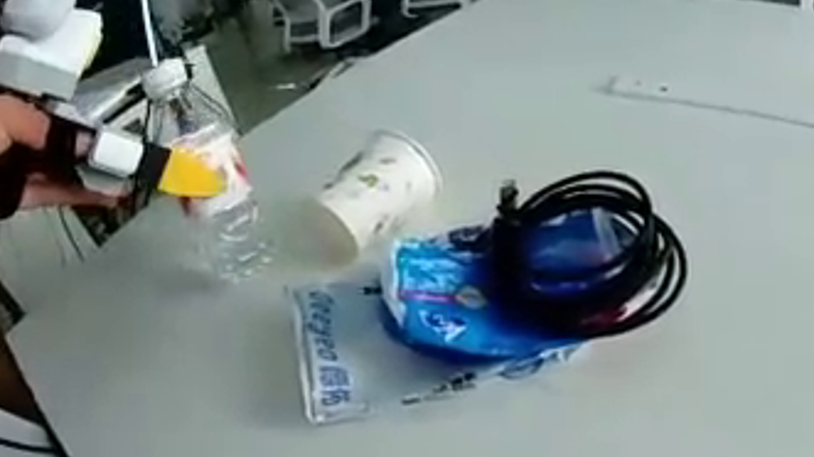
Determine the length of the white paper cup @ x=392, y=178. 92 millimetres or so.
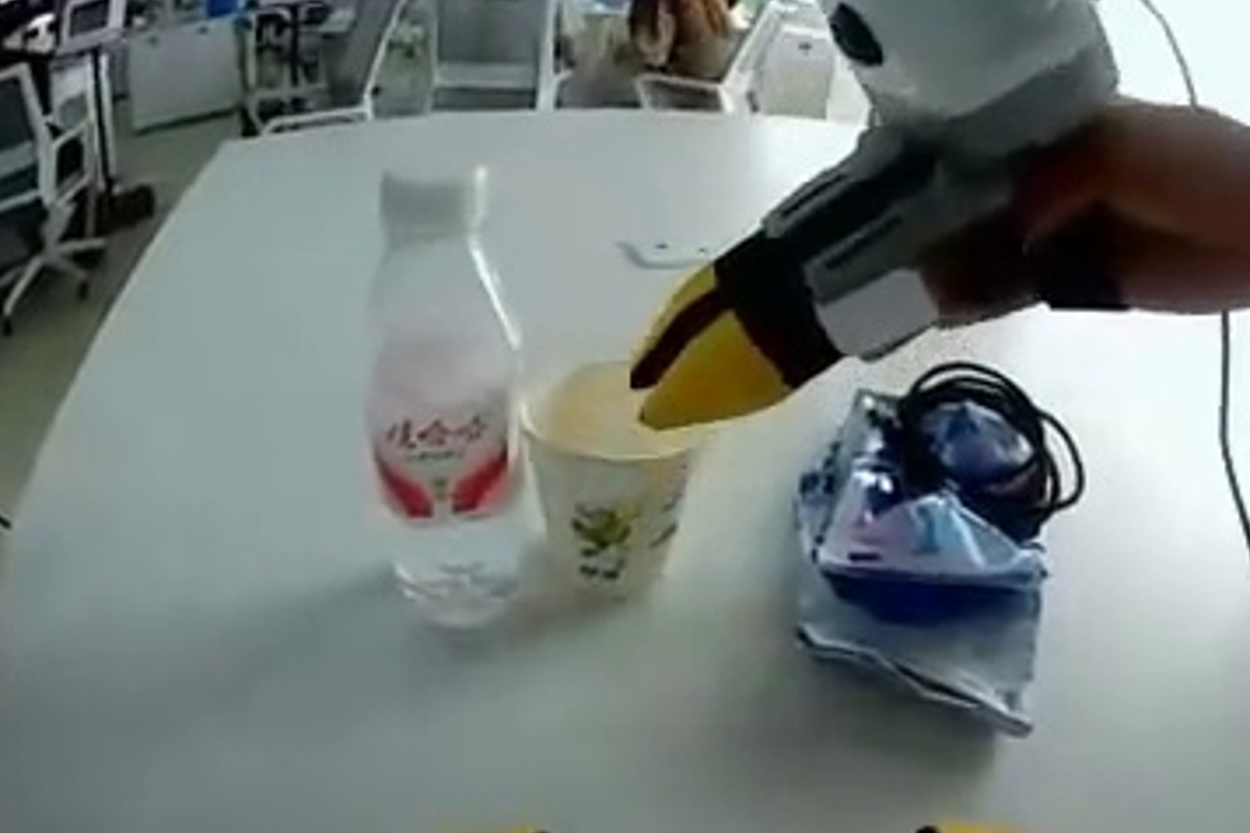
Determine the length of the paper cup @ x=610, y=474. 91 millimetres or so.
